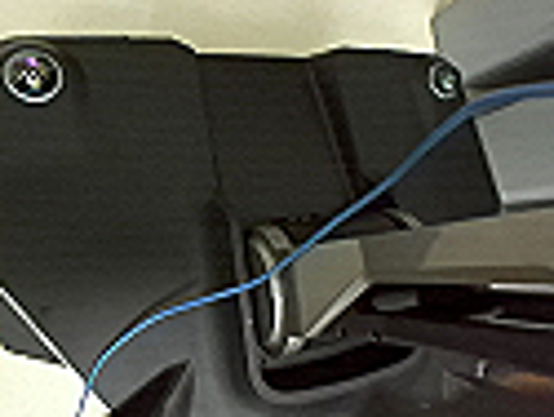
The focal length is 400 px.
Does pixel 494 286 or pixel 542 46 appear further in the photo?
pixel 542 46

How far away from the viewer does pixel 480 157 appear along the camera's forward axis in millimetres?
612

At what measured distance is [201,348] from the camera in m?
0.377

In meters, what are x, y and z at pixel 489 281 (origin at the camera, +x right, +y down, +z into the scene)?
(0.106, 0.037, 0.208)

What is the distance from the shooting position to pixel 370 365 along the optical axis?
441mm

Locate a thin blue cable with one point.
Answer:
[325,232]

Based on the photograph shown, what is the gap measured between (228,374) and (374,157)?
31.6 cm

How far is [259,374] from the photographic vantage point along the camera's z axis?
36.9 centimetres

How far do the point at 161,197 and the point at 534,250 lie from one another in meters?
0.321

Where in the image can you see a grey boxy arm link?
[551,117]

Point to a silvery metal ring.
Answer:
[277,277]

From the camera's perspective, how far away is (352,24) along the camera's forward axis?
927mm

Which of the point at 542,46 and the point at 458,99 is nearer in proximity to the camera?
the point at 458,99

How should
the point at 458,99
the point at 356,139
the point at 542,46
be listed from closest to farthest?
the point at 356,139, the point at 458,99, the point at 542,46

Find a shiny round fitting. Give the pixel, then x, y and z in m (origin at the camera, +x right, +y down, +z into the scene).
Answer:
(24, 73), at (-0.246, -0.132, 0.378)

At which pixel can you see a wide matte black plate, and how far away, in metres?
[108,201], 0.391 metres

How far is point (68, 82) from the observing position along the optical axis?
0.403 m

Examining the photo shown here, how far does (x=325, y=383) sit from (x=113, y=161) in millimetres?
308

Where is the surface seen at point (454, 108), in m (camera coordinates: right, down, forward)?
(0.257, -0.146, 0.606)

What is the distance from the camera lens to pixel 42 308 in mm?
349

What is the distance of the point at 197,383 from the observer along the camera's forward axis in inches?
14.81

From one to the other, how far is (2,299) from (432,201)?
500 mm
